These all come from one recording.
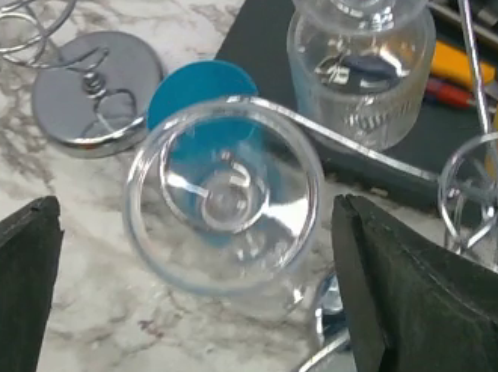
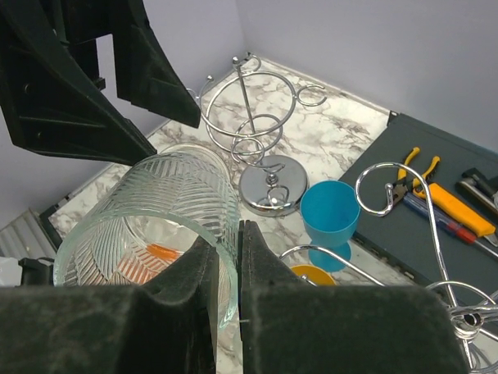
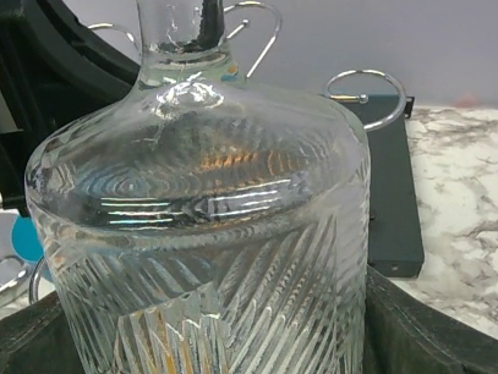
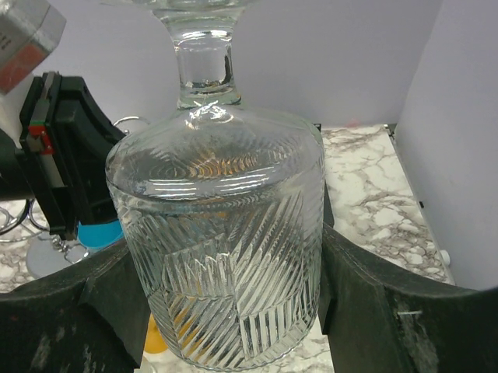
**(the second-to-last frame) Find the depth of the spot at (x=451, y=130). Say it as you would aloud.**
seventy-three centimetres

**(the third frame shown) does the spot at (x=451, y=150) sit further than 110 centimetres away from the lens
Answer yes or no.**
no

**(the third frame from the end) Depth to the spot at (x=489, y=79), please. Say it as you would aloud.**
fifty-four centimetres

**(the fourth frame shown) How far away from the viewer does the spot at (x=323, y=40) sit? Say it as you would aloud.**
sixty-two centimetres

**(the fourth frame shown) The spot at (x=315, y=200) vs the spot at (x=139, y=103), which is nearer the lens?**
the spot at (x=315, y=200)

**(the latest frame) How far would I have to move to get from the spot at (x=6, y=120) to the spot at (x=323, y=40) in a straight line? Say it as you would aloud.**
sixty centimetres

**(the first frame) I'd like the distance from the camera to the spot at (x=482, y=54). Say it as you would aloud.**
fifty-four centimetres

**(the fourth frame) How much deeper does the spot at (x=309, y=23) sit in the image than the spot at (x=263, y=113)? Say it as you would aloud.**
fifty-one centimetres

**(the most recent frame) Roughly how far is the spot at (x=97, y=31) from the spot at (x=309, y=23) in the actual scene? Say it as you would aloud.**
forty-two centimetres

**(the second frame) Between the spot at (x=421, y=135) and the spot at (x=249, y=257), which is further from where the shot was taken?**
the spot at (x=421, y=135)

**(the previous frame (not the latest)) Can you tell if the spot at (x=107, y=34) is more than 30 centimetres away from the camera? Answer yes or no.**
yes

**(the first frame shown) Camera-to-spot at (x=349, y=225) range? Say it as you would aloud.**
fourteen centimetres

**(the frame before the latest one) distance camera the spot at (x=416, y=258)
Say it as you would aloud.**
fifty-four centimetres

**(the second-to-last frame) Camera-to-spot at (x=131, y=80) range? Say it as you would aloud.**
twenty-three centimetres

